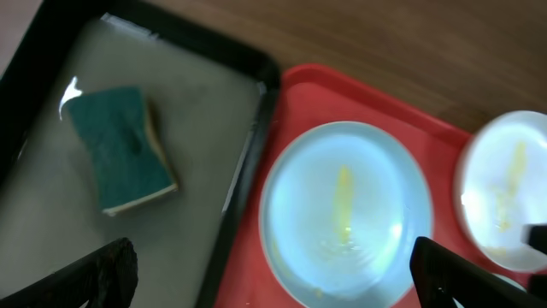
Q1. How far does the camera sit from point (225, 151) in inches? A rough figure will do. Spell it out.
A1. ten inches

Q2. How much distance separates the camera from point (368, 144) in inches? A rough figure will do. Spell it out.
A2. twelve inches

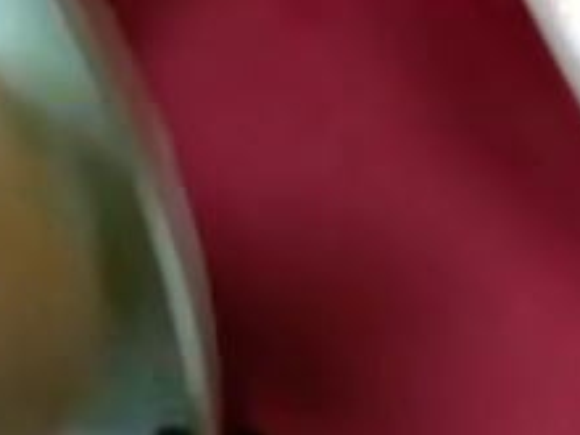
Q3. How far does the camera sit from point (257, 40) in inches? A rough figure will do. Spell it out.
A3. three inches

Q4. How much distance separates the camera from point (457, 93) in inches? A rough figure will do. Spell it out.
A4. three inches

